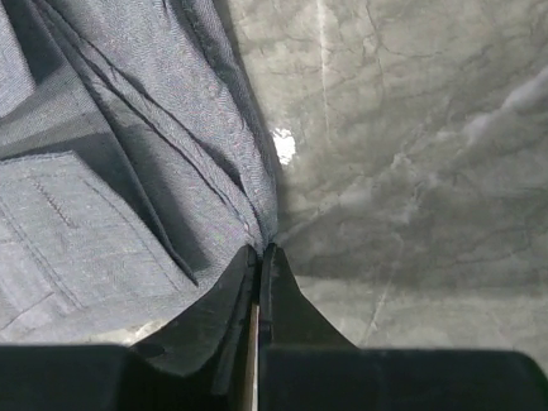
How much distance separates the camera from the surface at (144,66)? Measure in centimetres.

The surface at (144,66) sits about 12.8 cm away.

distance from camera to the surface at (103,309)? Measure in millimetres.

I'd say 172 mm.

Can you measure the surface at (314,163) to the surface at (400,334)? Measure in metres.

That's roughly 0.061 m.

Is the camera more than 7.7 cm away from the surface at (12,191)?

Yep.

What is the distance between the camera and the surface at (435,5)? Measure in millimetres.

That's 106 mm.

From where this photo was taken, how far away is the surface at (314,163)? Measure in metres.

Its depth is about 0.132 m.

